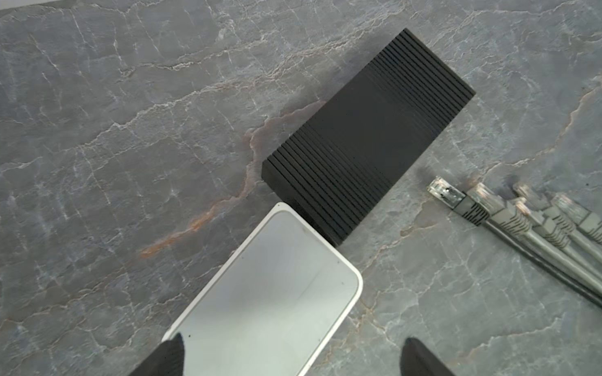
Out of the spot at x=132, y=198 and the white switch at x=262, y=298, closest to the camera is the white switch at x=262, y=298.
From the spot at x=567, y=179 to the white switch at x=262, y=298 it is 24.1 cm.
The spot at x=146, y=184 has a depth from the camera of 17.9 cm.
